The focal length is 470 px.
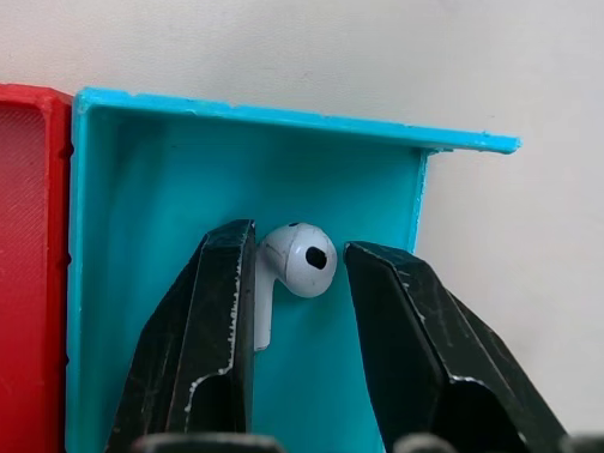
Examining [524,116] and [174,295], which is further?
[524,116]

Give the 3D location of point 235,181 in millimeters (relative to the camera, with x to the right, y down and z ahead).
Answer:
(-14, -9, 97)

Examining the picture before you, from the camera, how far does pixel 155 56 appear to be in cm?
9.6

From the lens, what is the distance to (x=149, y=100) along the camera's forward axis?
62mm

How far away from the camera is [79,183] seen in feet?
0.212

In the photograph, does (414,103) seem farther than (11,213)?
Yes

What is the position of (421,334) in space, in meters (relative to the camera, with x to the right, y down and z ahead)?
(0.016, 0.015, 0.066)

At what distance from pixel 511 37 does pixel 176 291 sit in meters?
0.101

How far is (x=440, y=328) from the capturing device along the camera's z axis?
0.067 meters

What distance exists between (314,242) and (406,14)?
0.189 feet

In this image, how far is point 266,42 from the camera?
102 mm

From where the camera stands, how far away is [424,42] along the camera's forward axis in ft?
0.367

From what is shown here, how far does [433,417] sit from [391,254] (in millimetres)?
29

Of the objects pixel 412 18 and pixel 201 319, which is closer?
pixel 201 319

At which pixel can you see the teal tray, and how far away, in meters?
[142,247], 0.090 meters

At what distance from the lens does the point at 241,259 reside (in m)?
0.074

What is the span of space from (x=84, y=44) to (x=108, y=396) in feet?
0.228

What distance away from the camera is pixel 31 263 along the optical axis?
88 millimetres
